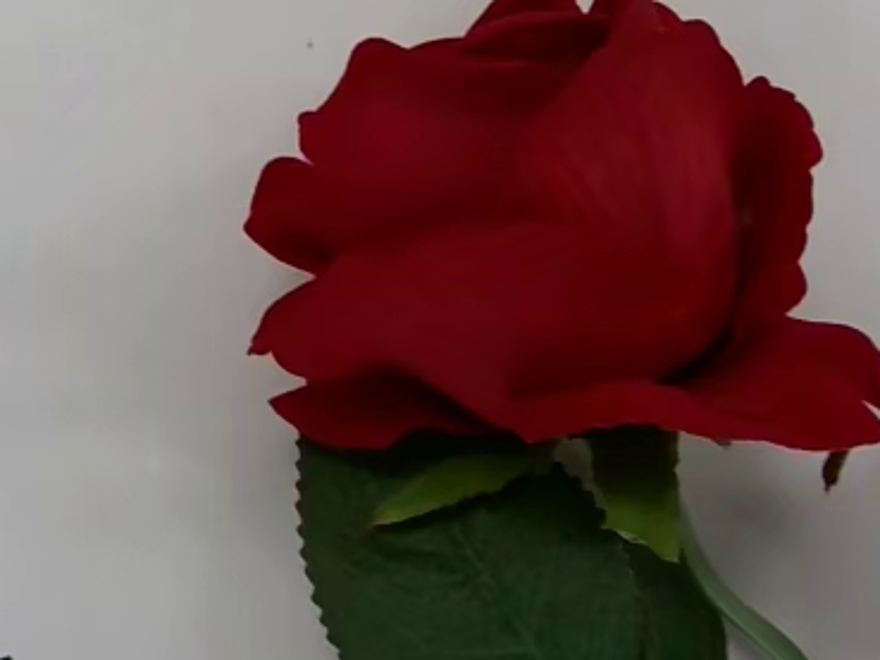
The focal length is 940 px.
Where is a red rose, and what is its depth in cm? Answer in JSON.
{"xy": [542, 215], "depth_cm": 10.8}
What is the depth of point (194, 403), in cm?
16.1
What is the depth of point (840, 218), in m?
0.186
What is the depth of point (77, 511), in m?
0.155
